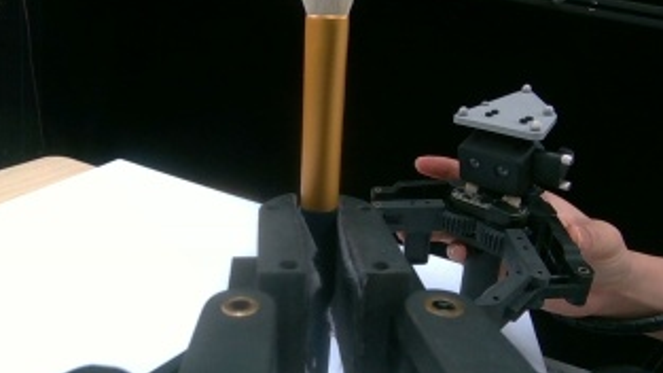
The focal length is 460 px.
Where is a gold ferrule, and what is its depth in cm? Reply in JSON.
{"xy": [325, 26], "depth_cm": 8.9}
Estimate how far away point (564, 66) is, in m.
0.980
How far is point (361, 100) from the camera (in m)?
1.136
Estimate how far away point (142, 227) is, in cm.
44.8
